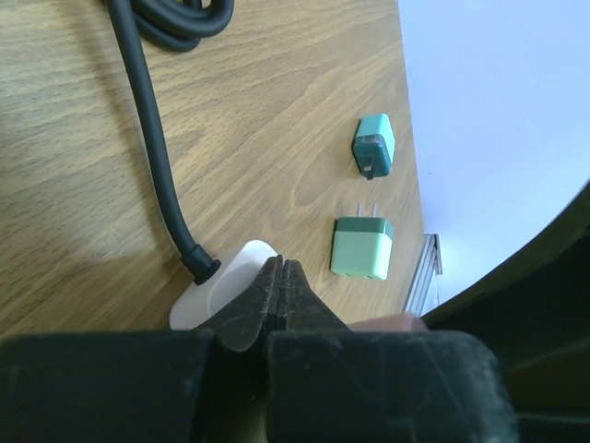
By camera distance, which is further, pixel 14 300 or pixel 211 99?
pixel 211 99

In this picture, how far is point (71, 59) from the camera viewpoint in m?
0.112

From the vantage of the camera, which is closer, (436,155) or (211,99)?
(211,99)

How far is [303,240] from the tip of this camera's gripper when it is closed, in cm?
9.6

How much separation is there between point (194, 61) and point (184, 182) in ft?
0.177

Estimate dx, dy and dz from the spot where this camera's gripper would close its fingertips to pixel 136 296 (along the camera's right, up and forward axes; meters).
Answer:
(-0.054, -0.010, -0.016)

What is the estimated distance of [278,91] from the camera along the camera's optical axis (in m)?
0.218

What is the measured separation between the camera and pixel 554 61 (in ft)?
1.503

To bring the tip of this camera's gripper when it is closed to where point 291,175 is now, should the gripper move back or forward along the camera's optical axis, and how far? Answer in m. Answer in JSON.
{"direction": "forward", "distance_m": 0.082}

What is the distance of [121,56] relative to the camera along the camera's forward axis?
127 mm

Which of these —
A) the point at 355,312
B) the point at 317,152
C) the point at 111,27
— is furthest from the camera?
the point at 355,312

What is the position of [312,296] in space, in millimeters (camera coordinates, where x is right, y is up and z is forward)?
(4, -20, 102)

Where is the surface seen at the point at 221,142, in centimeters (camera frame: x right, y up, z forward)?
(-3.7, 4.0, 17.4)

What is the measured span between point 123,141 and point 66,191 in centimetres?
2.8

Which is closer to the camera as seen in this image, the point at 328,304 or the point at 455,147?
the point at 328,304

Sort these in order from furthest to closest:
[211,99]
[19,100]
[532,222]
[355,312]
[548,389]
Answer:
[532,222] → [355,312] → [211,99] → [19,100] → [548,389]

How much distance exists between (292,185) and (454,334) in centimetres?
20.1

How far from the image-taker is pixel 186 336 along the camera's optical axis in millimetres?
36

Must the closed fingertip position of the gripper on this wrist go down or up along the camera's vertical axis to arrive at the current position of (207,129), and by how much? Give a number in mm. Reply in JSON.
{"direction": "up", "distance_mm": 61}

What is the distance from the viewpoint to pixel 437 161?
58.1cm

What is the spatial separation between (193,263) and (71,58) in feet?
0.263

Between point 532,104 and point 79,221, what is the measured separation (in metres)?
0.569

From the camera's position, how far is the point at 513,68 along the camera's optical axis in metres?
0.478

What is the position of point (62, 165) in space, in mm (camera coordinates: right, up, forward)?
(-73, 19, 110)

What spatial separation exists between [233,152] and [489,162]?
50.1 cm

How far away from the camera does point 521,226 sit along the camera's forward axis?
0.590 metres

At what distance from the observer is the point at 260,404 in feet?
0.205
